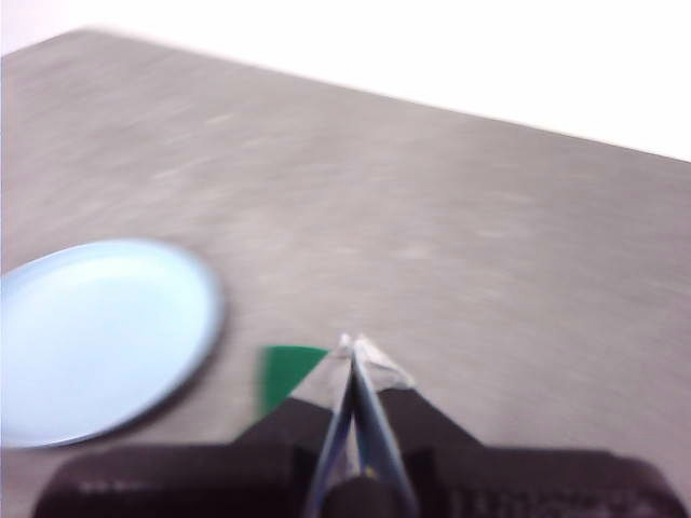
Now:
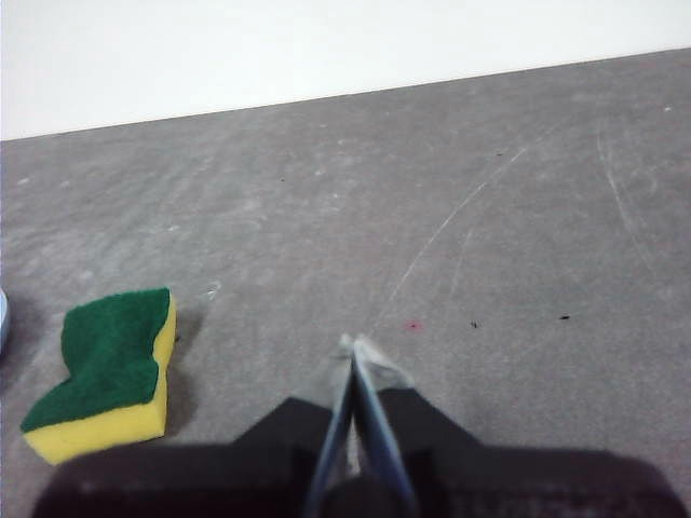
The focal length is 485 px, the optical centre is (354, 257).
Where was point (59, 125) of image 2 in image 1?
[245, 59]
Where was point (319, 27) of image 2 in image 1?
[530, 57]
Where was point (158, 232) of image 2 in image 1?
[330, 251]
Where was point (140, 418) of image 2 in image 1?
hidden
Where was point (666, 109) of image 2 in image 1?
out of view
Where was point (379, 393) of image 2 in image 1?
on the gripper
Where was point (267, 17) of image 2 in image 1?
[482, 30]
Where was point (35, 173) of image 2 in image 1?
[221, 116]
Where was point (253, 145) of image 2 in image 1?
[425, 165]
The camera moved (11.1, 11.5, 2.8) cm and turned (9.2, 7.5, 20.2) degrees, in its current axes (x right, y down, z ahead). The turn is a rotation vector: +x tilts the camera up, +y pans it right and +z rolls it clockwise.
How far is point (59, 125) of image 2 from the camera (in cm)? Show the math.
In image 1: (245, 59)
Lens distortion: small
Without the rotation = (245, 59) rotated by (-9.2, -7.5, -20.2) degrees = (134, 197)
Parallax in x = 134 - 59 = 75 px
Pixels from centre = 134 - 354 = -220 px
Depth = (focal length · move right - pixels from centre · move ahead) / parallax = (485 · 11.1 - (-220) · 2.8) / 75 = (5383.5 - (-616)) / 75 = 5999.5 / 75 = 80.0 cm
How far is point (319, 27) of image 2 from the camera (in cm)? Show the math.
In image 1: (530, 57)
Lens distortion: small
Without the rotation = (530, 57) rotated by (-9.2, -7.5, -20.2) degrees = (395, 113)
Parallax in y = 113 - 27 = 86 px
Pixels from centre = 113 - 257 = -144 px
Depth = (focal length · move down - pixels from centre · move ahead) / parallax = (485 · 11.5 - (-144) · 2.8) / 86 = (5577.5 - (-403.2)) / 86 = 5980.7 / 86 = 69.5 cm
